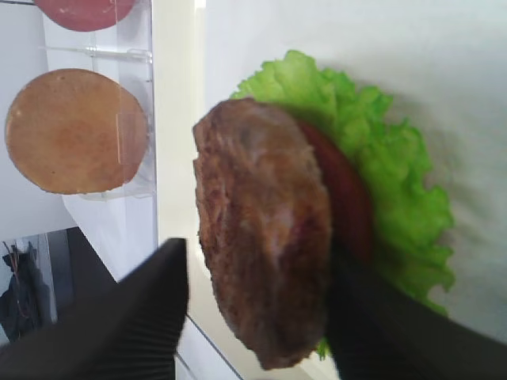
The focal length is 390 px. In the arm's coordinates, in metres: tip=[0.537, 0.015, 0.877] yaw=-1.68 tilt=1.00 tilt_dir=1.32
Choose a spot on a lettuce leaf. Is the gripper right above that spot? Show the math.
Lettuce leaf: pixel (388, 154)
Spot straight below the gripper: (254, 257)
Offset right in the image ≈ 0.023 m
Offset up in the image ≈ 0.034 m
Image right, in the arm's axes = (cos(yaw), sin(yaw)) = (cos(-1.68), sin(-1.68)) = (-0.109, -0.994)
Image up, in the arm's axes = (-sin(yaw), cos(yaw)) = (0.994, -0.109)
Move = offset right · image right + offset up · image up = 0.023 · (-0.109, -0.994) + 0.034 · (0.994, -0.109) = (0.031, -0.027) m
Target = tip + move = (0.537, 0.015) + (0.031, -0.027) = (0.568, -0.012) m
Distance to move = √(0.031² + (-0.027)²) = 0.041 m
Lined up (within 0.02 m)? 0.041 ≥ 0.02, so no
